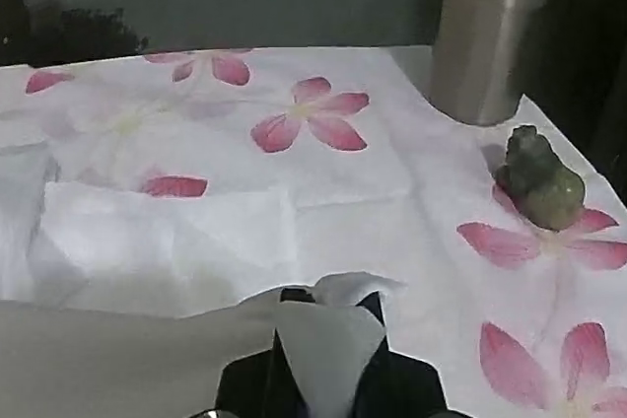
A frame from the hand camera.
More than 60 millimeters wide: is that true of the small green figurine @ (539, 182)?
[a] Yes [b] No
b
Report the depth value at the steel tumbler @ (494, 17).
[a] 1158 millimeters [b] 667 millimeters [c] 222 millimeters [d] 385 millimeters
d
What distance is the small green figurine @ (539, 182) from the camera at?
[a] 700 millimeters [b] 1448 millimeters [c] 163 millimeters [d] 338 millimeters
d
